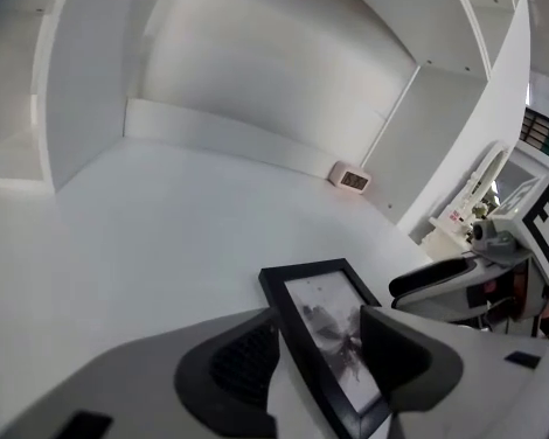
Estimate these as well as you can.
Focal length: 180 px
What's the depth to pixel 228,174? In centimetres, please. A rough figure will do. 32 cm
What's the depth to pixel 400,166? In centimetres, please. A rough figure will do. 43 cm
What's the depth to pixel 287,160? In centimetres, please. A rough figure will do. 46 cm
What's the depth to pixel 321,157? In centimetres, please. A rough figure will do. 48 cm
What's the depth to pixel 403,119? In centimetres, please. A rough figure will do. 41 cm
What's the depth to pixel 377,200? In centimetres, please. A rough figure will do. 50 cm
